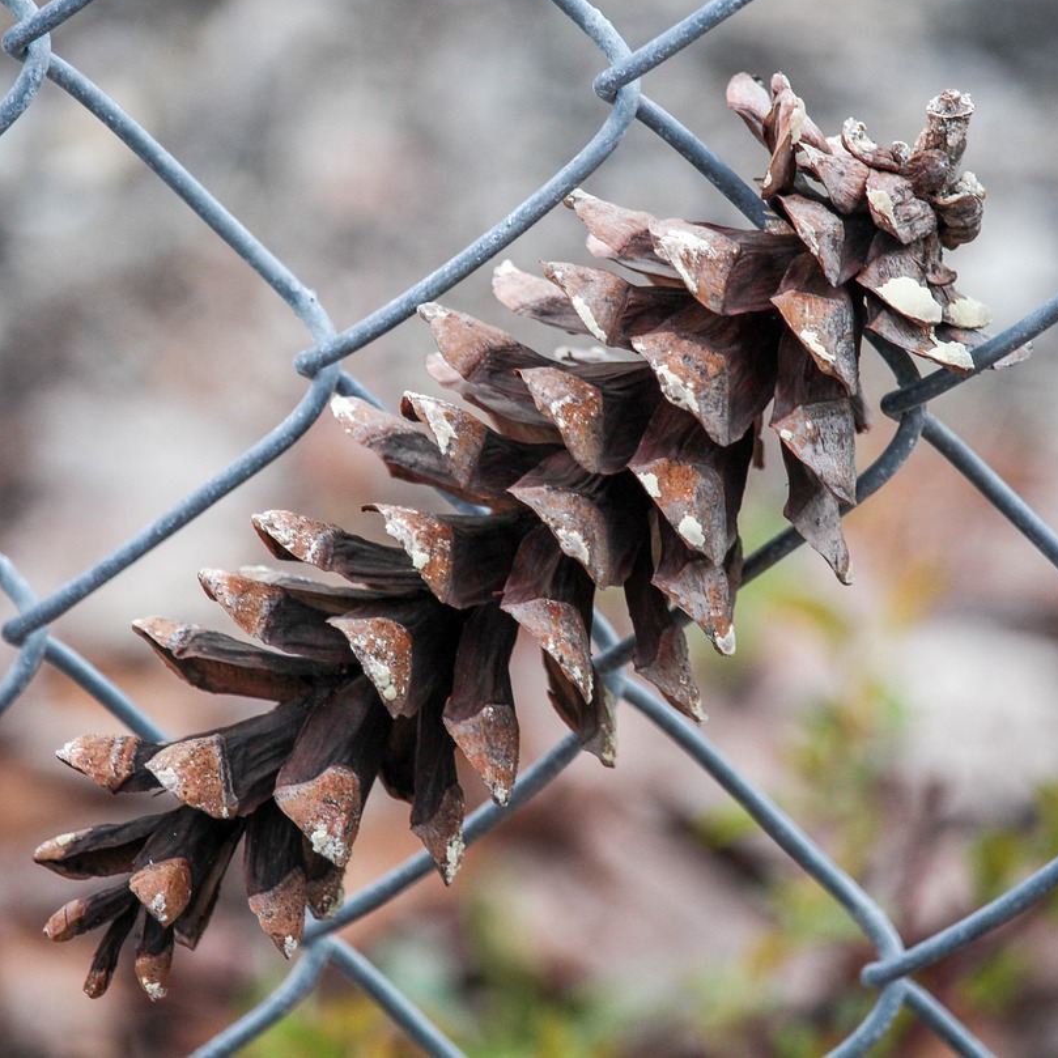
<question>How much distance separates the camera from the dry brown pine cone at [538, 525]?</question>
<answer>265 millimetres</answer>
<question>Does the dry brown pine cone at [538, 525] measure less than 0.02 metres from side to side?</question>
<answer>No</answer>
